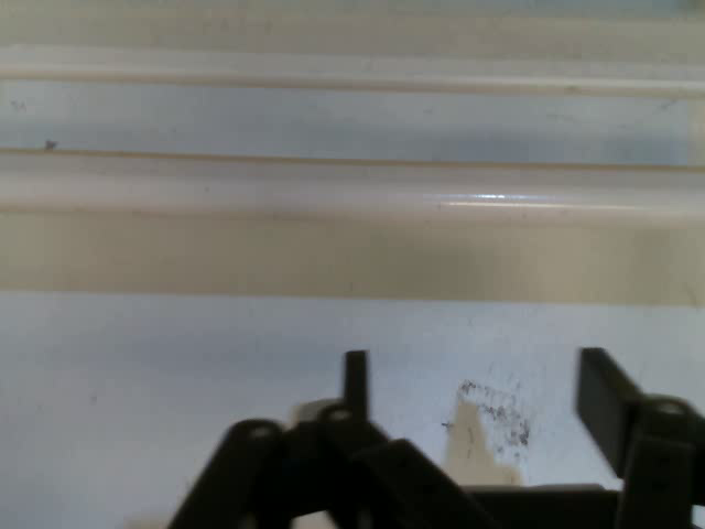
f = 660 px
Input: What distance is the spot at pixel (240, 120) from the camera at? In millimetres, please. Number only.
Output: 317
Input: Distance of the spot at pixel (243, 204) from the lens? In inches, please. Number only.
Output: 8.1
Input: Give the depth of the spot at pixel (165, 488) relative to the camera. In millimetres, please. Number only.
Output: 265
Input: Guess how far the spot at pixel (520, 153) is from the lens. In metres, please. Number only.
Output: 0.314
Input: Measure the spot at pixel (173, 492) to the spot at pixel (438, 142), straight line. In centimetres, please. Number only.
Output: 19.1
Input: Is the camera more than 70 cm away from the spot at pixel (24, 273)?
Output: No.
